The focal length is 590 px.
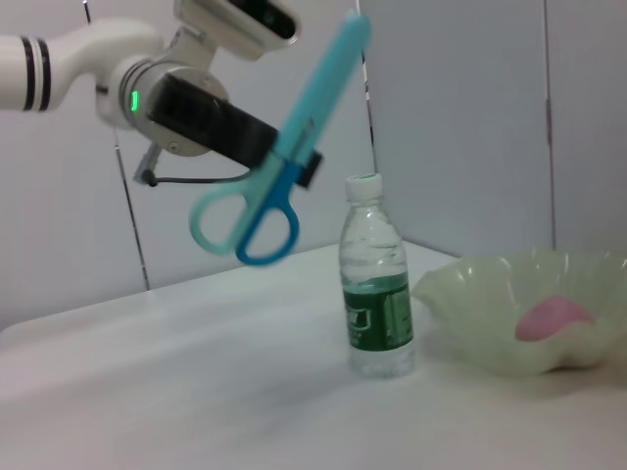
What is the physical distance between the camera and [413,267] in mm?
834

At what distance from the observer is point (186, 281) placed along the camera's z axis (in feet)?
2.969

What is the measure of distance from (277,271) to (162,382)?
33.7cm

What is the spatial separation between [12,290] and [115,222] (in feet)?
0.542

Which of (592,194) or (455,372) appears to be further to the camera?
(592,194)

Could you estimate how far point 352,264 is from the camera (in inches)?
20.06

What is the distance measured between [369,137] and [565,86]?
0.433m

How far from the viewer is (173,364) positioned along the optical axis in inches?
24.33

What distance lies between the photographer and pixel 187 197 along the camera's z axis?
2.974ft

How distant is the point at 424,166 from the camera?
34.72 inches

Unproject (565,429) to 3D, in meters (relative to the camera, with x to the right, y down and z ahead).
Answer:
(0.174, 0.137, 0.425)

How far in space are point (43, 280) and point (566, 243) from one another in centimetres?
69.3

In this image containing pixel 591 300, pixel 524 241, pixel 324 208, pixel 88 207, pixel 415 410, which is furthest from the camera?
pixel 324 208

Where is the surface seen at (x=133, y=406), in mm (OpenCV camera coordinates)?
(-169, 155, 543)

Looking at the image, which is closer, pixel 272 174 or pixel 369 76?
pixel 272 174

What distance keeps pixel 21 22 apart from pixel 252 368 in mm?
560

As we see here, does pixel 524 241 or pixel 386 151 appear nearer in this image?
pixel 524 241

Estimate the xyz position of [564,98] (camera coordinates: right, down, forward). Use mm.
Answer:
(250, -141, 612)

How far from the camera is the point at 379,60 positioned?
93.5cm

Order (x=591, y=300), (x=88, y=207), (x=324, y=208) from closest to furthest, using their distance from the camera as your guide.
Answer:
(x=591, y=300) → (x=88, y=207) → (x=324, y=208)

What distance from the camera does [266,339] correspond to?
0.651 metres

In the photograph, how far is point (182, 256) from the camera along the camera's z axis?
920mm
